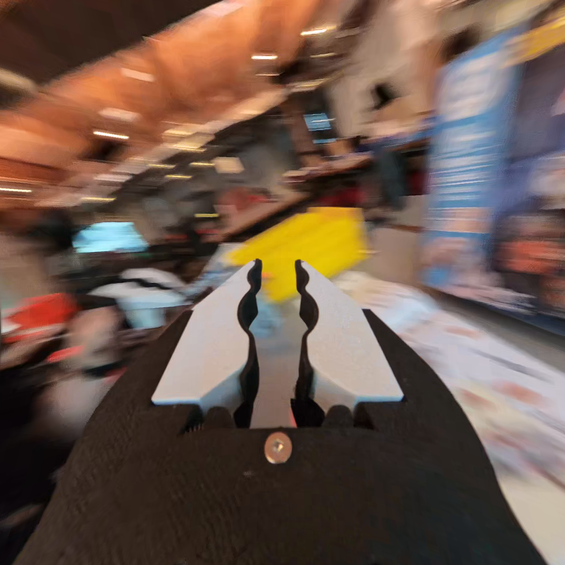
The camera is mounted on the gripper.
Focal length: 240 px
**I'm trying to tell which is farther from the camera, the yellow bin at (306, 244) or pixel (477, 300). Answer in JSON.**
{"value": "yellow bin at (306, 244)"}

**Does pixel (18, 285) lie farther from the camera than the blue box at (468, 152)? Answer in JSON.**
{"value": true}

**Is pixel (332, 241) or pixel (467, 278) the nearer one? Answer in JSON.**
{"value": "pixel (467, 278)"}

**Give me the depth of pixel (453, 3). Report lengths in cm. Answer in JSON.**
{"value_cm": 330.2}

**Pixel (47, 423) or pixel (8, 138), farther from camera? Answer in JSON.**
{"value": "pixel (8, 138)"}

